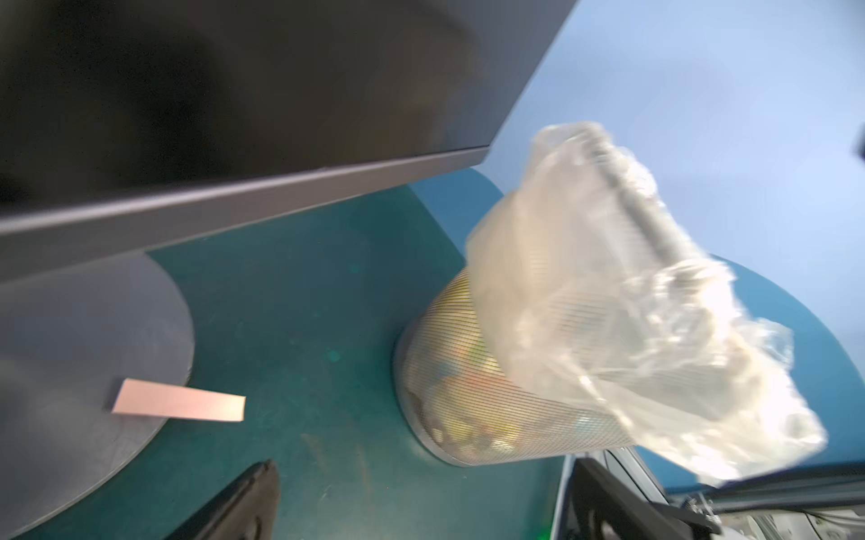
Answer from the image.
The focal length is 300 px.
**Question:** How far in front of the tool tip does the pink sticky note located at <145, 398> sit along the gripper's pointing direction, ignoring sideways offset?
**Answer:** 3.3 inches.

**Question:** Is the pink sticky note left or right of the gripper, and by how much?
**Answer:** 7.3 inches to the left.

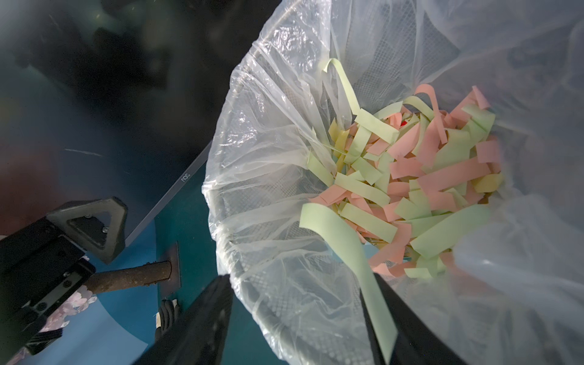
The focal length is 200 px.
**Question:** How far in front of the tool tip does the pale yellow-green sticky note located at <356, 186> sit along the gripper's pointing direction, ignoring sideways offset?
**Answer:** 7.1 inches.

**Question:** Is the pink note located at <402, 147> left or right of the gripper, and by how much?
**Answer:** 5.3 inches to the right.

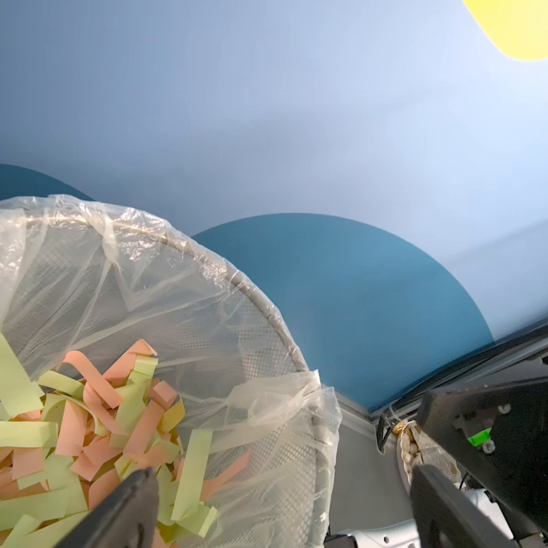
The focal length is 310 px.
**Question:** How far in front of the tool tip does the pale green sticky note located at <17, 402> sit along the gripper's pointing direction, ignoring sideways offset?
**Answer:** 4.1 inches.

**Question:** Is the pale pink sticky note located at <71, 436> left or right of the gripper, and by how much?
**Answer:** 7.2 inches to the left.

